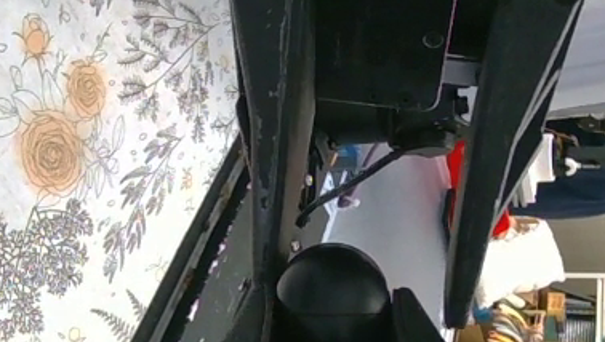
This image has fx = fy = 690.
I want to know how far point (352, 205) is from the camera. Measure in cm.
Roughly 67.4 cm.
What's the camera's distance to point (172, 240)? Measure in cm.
Close to 42.5 cm.
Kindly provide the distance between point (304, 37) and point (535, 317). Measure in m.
Just about 3.997 m.
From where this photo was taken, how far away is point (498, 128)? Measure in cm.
14.7 cm.
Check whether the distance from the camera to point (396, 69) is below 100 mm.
No
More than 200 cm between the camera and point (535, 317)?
Yes
